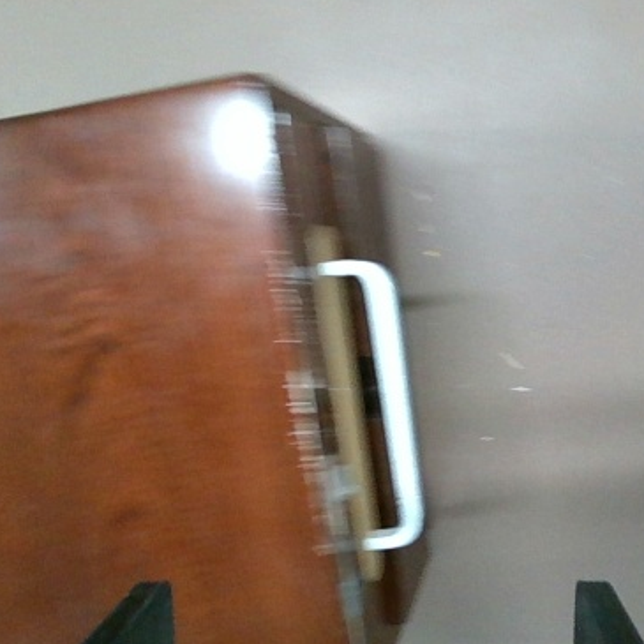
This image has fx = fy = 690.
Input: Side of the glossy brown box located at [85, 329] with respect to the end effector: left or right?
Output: left
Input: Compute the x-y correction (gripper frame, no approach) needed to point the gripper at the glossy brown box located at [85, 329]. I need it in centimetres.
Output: left by 15.8 and up by 5.2
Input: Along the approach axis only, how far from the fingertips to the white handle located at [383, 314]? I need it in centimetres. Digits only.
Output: 21.2
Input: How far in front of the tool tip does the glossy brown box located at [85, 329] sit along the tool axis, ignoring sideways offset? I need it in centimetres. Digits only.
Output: 18.4
